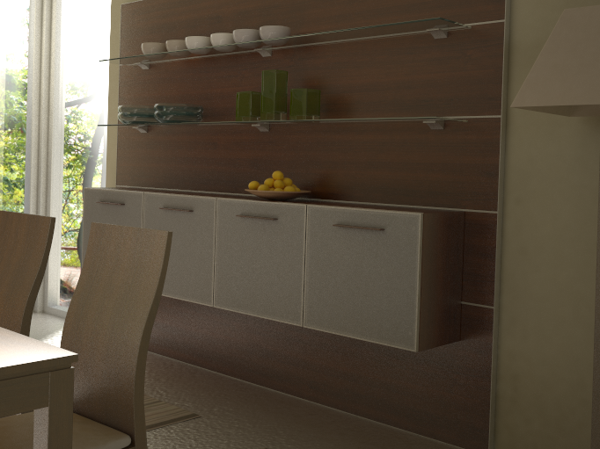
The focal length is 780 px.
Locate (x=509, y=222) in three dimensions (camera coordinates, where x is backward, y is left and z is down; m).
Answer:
(-3.36, -0.89, -0.01)

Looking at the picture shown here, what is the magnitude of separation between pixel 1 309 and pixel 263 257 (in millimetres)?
1481

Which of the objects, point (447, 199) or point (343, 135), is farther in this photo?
point (343, 135)

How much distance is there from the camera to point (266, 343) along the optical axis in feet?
14.0

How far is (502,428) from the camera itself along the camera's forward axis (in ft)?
11.2

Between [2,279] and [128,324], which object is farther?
[2,279]

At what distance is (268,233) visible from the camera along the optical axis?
3.76 m

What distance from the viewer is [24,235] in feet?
8.56

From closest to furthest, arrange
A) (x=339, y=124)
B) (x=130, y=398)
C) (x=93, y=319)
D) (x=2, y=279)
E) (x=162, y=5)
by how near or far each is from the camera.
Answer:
1. (x=130, y=398)
2. (x=93, y=319)
3. (x=2, y=279)
4. (x=339, y=124)
5. (x=162, y=5)

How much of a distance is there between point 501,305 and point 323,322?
77cm

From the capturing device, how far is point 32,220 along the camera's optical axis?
2.59 metres

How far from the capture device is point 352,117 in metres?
3.84

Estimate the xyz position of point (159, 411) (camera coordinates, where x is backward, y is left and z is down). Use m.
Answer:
(-3.79, 0.68, 0.90)

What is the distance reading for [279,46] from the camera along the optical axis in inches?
158

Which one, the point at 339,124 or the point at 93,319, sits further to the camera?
the point at 339,124

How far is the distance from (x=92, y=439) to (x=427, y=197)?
201 cm

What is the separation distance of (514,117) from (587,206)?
0.48m

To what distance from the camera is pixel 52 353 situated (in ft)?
5.46

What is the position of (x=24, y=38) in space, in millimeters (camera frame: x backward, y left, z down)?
(-5838, 2122, -1433)

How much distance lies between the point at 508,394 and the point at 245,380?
5.09ft

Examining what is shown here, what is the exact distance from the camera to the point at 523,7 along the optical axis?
3.28 m

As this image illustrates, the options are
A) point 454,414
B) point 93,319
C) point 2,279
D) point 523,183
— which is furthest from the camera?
point 454,414

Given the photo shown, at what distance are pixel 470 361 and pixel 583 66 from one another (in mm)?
1423
